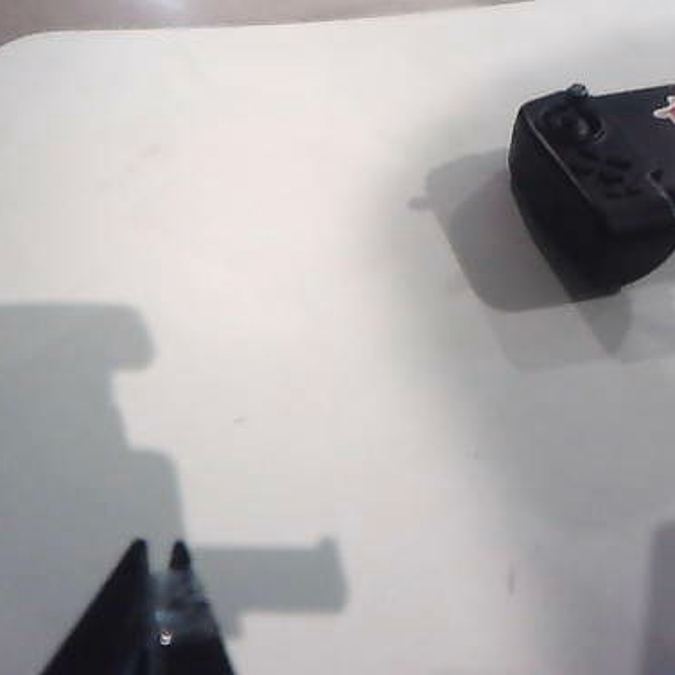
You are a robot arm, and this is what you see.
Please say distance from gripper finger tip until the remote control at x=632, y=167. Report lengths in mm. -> about 345 mm
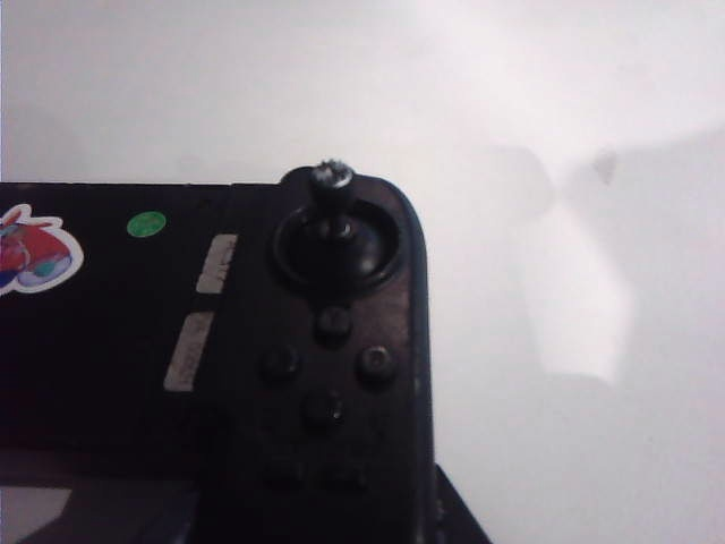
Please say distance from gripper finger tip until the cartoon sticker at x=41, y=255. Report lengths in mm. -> about 93 mm
